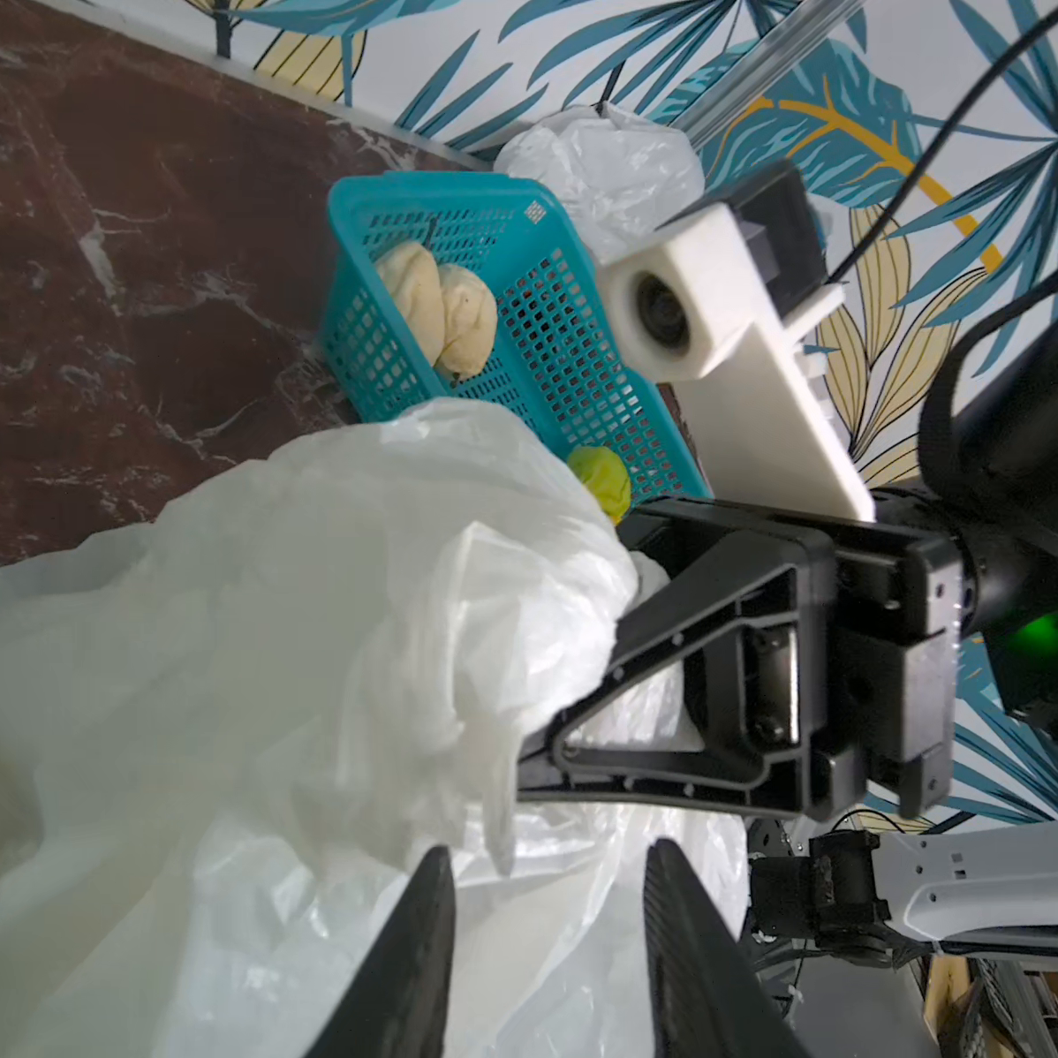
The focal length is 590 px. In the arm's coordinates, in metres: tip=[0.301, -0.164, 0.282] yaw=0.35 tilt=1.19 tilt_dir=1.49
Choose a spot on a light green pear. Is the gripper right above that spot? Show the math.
Light green pear: at (600, 472)
Where the gripper would land: (103, 890)
Gap right in the image ≈ 0.255 m
Gap up in the image ≈ 0.296 m
Image right, in the arm's axes = (cos(yaw), sin(yaw)) = (cos(0.35), sin(0.35)) = (0.939, 0.343)
Image up, in the arm's axes = (-sin(yaw), cos(yaw)) = (-0.343, 0.939)
Move = gap right × image right + gap up × image up = 0.255 × (0.939, 0.343) + 0.296 × (-0.343, 0.939) = (0.138, 0.365) m
New position = tip + move = (0.301, -0.164) + (0.138, 0.365) = (0.439, 0.201) m
Length of the move = √(0.138² + 0.365²) = 0.390 m
Lined up (within 0.02 m)? 0.390 ≥ 0.02, so no
